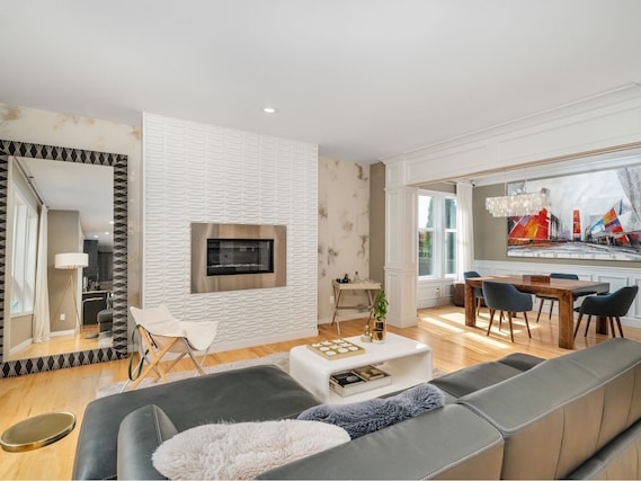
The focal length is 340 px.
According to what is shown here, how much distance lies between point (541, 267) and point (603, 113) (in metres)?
3.85

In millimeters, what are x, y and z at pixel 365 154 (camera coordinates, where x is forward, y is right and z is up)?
(5003, 655, 1260)

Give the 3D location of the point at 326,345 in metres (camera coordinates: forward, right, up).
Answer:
(2.68, 0.04, -0.83)

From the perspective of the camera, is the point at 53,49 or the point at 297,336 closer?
the point at 53,49

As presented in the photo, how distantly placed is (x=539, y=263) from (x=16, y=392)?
734 cm

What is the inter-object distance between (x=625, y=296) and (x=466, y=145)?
2.60m

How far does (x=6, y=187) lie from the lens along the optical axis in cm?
295

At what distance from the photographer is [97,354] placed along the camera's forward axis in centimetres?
332

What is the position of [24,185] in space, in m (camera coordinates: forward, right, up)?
(3.06, -2.78, 0.52)

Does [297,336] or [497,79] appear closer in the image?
[497,79]

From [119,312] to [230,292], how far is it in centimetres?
114

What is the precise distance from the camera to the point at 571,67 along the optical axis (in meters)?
2.50

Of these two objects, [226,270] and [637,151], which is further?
[637,151]

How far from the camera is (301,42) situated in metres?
2.15

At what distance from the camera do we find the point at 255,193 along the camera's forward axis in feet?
13.1

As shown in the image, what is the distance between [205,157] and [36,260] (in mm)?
1889

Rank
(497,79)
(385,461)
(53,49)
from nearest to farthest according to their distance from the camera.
(385,461), (53,49), (497,79)

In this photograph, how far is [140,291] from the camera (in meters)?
3.61

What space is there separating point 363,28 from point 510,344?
391 centimetres

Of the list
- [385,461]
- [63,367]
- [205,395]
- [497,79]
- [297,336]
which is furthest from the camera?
[297,336]

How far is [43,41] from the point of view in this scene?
2.09 meters

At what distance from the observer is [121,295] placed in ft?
11.3

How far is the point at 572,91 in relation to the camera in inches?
114
